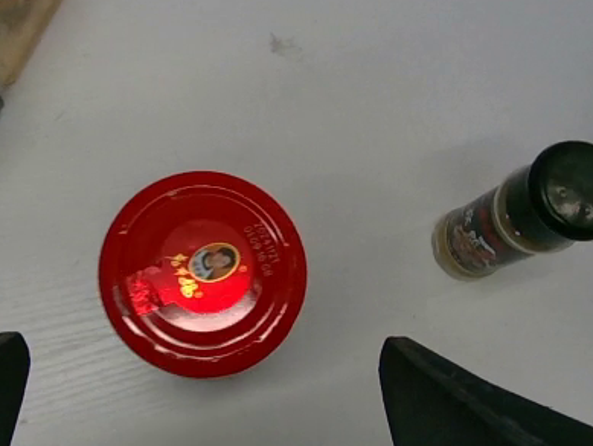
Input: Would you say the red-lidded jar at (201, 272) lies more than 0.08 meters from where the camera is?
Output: Yes
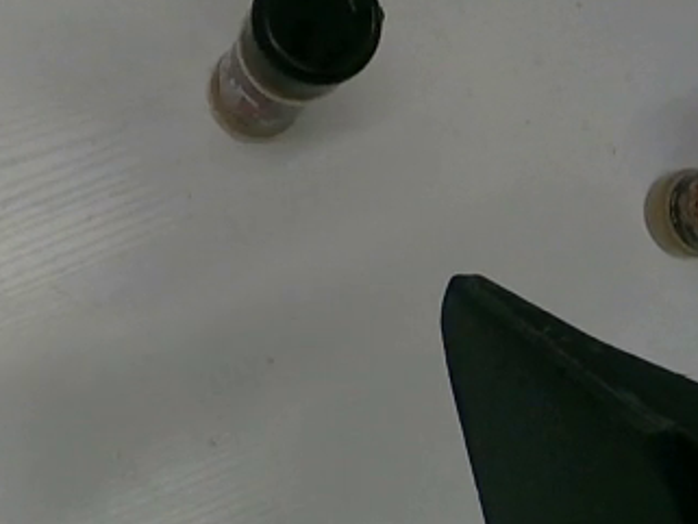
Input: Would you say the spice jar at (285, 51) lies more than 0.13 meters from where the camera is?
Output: Yes
